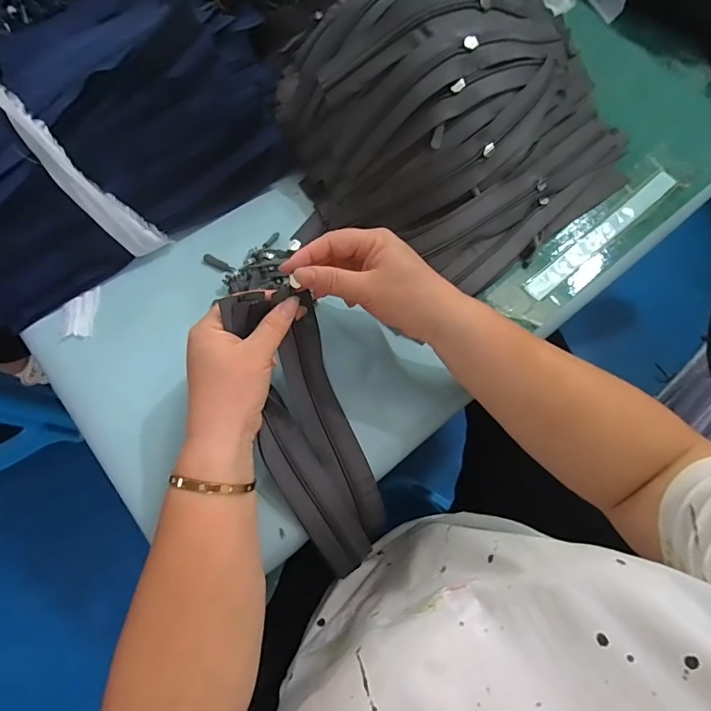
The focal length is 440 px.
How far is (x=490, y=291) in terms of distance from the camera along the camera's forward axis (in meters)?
0.42

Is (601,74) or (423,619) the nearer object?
(423,619)

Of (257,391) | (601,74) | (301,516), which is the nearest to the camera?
(257,391)

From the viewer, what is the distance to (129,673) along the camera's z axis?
0.27m

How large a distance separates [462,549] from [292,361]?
196 millimetres

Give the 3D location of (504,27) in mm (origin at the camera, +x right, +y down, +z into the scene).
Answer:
(128, -283, 377)

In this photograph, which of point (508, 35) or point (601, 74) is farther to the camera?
point (601, 74)

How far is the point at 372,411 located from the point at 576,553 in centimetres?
18.6

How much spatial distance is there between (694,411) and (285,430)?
1067 mm

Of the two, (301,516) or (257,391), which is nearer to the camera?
(257,391)

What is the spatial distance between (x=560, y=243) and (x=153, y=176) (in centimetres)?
40.0

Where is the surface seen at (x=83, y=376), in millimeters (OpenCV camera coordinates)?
(-242, 19, 389)

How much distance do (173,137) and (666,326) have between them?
1.25 metres

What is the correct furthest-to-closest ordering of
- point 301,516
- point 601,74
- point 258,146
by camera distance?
point 601,74 > point 258,146 > point 301,516

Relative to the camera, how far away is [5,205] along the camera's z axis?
14.22 inches

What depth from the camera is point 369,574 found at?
0.45 meters

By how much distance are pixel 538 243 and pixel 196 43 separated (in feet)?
1.21

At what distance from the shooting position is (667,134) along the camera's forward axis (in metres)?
0.47

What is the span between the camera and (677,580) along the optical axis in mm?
227

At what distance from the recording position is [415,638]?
24.0 cm

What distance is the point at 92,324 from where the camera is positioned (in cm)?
40.2

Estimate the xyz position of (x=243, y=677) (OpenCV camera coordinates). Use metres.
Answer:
(-0.076, 0.216, 0.294)

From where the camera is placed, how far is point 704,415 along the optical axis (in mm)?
982
